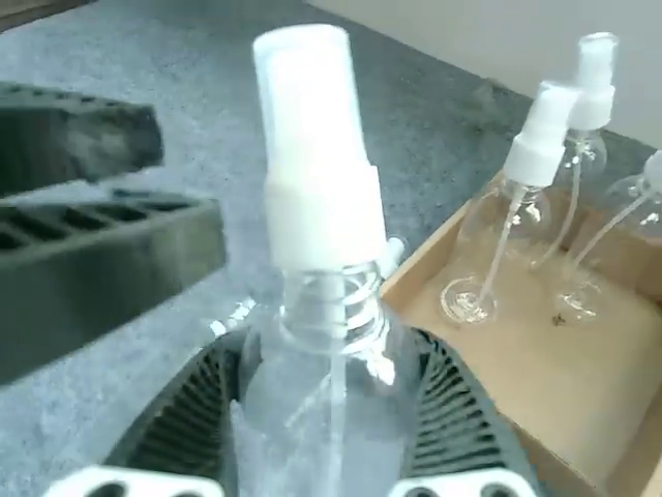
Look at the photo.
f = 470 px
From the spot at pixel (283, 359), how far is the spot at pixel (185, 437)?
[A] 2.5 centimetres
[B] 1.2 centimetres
A
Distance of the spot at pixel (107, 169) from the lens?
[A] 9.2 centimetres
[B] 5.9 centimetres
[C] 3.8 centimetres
A
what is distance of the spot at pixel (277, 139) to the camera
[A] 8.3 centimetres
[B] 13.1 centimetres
A
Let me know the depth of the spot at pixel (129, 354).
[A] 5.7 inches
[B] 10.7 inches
B
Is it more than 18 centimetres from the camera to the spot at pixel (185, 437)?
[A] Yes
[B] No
B
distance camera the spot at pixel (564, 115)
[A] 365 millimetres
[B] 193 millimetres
B
